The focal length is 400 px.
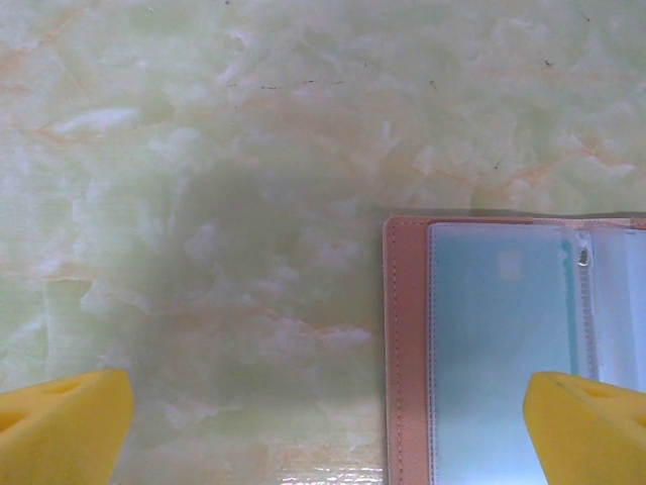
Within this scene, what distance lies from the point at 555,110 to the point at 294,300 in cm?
13.6

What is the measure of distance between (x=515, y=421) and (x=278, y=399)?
0.09 metres

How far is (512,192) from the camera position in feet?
0.53

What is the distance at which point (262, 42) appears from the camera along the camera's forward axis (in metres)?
0.16

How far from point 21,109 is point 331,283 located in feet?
0.44

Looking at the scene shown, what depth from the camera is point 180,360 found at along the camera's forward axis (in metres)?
0.14

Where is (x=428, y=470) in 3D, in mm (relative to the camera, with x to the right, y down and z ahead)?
(38, 81, 140)

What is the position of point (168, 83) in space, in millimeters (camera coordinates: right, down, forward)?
(-60, -62, 153)

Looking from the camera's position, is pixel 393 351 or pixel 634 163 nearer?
pixel 393 351

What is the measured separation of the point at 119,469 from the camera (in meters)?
0.14

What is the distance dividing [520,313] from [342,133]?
0.10 metres

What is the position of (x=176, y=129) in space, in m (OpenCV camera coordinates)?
(-0.056, -0.043, 0.151)

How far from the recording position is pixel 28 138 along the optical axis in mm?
146

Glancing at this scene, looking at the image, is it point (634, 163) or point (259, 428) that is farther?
point (634, 163)

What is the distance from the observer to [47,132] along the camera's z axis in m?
0.15

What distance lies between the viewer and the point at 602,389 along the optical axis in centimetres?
7.7

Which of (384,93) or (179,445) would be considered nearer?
(179,445)

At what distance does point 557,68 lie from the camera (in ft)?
0.56

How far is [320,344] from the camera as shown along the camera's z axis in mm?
146

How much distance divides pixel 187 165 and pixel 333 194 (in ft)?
0.19

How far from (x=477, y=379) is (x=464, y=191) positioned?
2.82 inches
